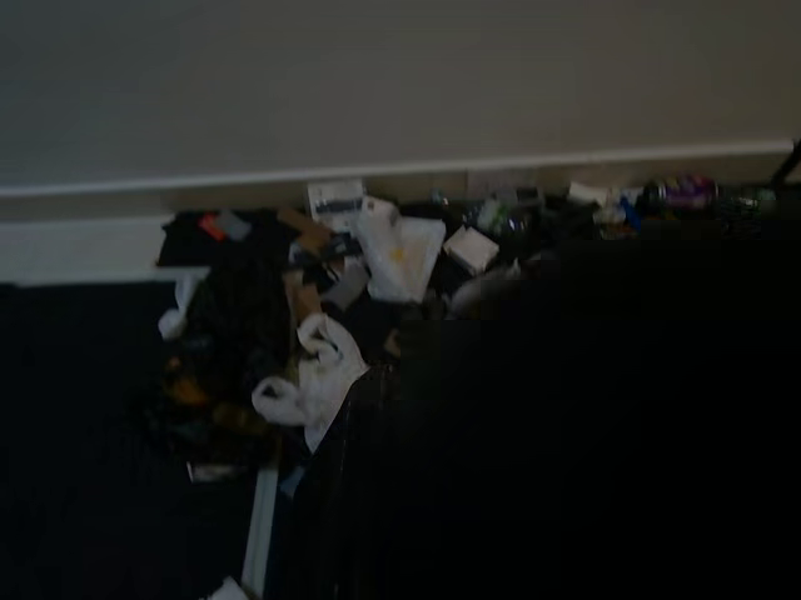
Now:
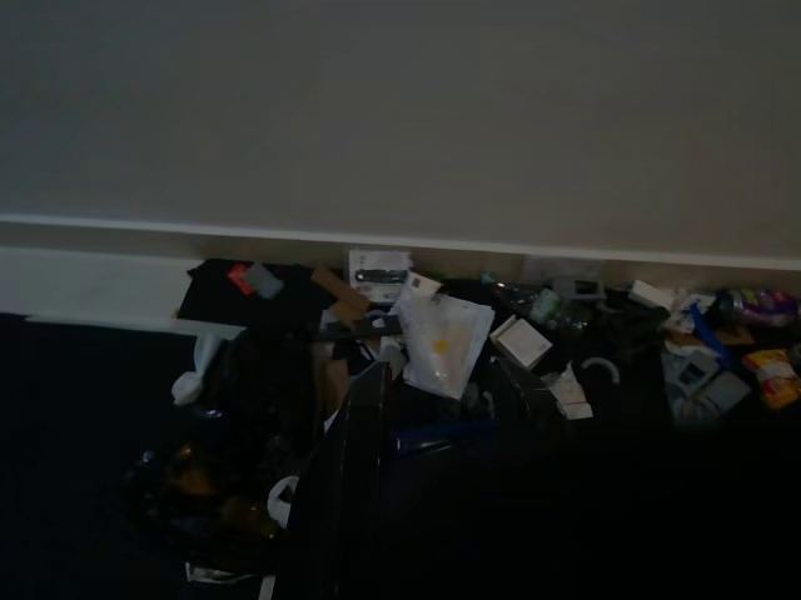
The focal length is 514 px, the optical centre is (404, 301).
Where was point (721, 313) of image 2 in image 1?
[650, 202]
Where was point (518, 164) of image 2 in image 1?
[444, 77]
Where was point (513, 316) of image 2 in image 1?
[463, 227]
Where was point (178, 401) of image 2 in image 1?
[165, 335]
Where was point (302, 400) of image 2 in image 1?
[276, 317]
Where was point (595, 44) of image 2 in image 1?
out of view
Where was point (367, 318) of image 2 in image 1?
[330, 245]
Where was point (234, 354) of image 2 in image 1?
[211, 282]
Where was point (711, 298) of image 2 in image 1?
[639, 190]
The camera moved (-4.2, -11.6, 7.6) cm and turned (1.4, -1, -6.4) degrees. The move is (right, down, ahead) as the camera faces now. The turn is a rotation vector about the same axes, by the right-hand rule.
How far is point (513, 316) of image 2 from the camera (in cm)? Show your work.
In image 1: (463, 227)
Lens distortion: small
Without the rotation = (463, 227) rotated by (-1.4, 1, 6.4) degrees = (479, 247)
Disparity in y = 247 - 316 = -69 px
Pixels from centre = 247 - 301 = -54 px
Depth = (focal length · move down - pixels from centre · move ahead) / disparity = (514 · (-11.6) - (-54) · 7.6) / (-69) = (-5962.4 - (-410.4)) / (-69) = -5552 / (-69) = 80.5 cm
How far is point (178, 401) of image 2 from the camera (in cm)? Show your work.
In image 1: (165, 335)
Lens distortion: small
Without the rotation = (165, 335) rotated by (-1.4, 1, 6.4) degrees = (173, 321)
Disparity in y = 321 - 401 = -80 px
Pixels from centre = 321 - 301 = 20 px
Depth = (focal length · move down - pixels from centre · move ahead) / disparity = (514 · (-11.6) - 20 · 7.6) / (-80) = (-5962.4 - 152) / (-80) = -6114.4 / (-80) = 76.4 cm
